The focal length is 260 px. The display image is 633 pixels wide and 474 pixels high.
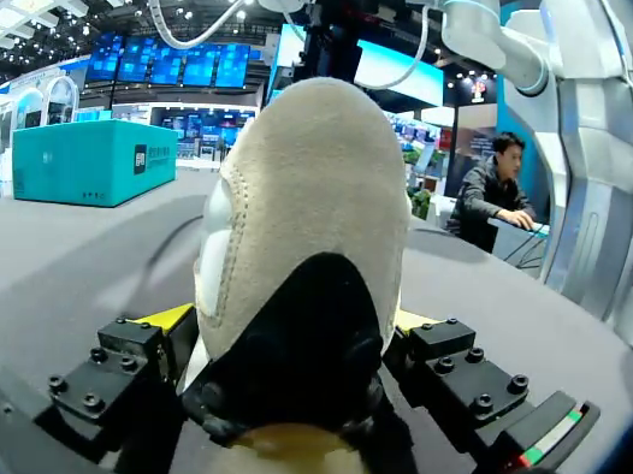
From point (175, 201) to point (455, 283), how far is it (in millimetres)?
444

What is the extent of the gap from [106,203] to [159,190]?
0.179m

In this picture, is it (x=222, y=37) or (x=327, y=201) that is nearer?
(x=327, y=201)

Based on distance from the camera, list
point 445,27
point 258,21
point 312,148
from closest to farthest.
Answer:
point 312,148
point 445,27
point 258,21

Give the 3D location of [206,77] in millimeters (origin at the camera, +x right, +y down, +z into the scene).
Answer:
(-2341, -3423, 4332)

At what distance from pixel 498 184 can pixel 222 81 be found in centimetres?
541.5

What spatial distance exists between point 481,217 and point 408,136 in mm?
1631

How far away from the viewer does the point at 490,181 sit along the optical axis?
1212 millimetres

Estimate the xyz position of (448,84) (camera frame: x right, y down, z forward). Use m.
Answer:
(2.842, -3.092, 4.109)

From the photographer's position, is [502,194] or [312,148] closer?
[312,148]

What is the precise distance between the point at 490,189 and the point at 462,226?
286 millimetres

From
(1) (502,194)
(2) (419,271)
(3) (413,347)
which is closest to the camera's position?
(3) (413,347)

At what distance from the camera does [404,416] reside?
0.294 ft

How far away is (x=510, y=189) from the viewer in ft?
3.964

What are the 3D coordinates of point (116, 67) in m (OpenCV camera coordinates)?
(-4.675, -3.916, 3.554)

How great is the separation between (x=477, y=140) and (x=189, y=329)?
5050 millimetres

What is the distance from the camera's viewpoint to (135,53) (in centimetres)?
358.7

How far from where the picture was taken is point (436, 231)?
46.0 cm

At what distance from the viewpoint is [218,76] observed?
4.385 m

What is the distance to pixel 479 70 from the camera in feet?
11.244

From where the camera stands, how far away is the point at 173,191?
475 mm

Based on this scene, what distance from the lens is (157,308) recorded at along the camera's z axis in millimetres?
137

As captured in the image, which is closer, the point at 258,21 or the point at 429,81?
the point at 429,81
